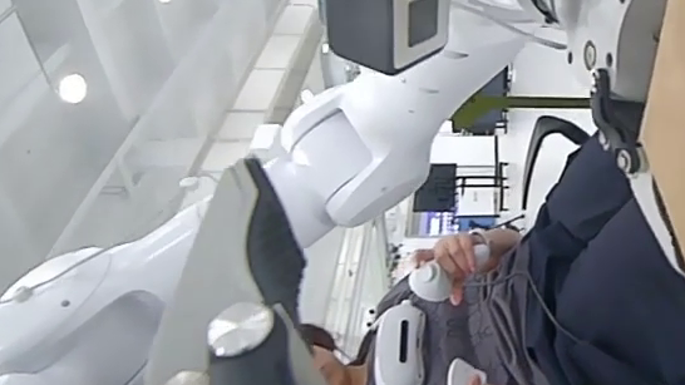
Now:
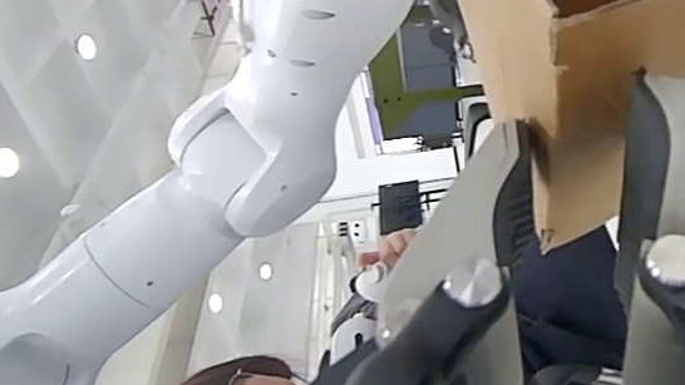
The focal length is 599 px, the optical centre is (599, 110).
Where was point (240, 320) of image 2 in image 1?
hidden
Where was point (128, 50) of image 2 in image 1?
out of view
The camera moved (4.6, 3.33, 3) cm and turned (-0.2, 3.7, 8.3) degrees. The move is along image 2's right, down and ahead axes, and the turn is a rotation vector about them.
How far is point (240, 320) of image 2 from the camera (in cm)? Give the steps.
Match in image 1: hidden, so can't triangulate
Depth by eye ≈ 485.6 cm
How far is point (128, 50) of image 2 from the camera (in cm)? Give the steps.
Match in image 1: out of view, so can't triangulate
Depth by eye ≈ 543.7 cm
